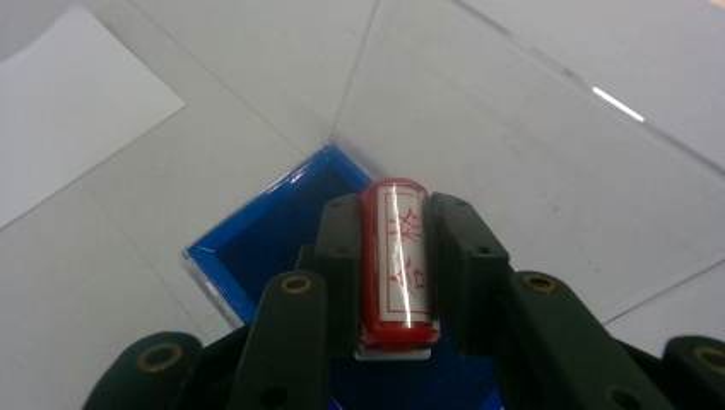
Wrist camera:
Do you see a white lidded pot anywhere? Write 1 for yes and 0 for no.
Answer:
0
What's the camera depth reading for the blue tray located at 257,234 in inches? Roughly is fine.
Answer:
6
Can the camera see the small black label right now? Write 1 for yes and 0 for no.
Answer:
0
